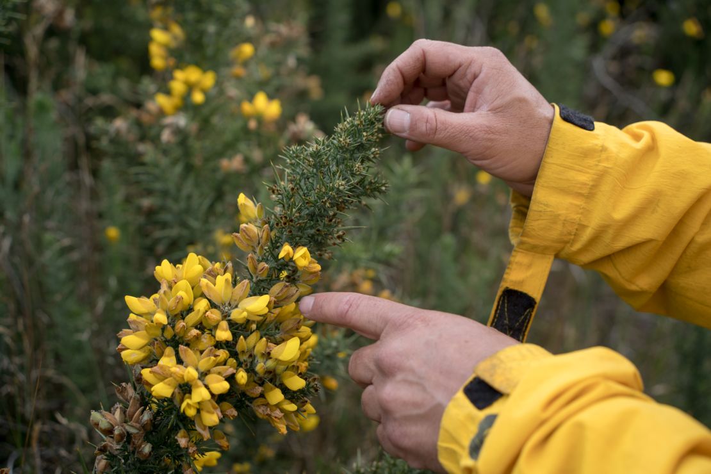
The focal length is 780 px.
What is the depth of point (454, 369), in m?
0.51
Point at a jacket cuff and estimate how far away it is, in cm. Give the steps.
Pixel: (557, 192)
Opposite edges: (530, 250), (587, 118)
Size in the image = sqrt((587 - 530)^2 + (250 - 118)^2) = 144 px
Real size ≈ 11.5 cm
Distance from the camera = focal length * real size / size in the image = 780 * 11.5 / 144 = 62.3 cm
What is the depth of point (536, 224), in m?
0.63
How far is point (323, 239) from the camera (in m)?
0.57
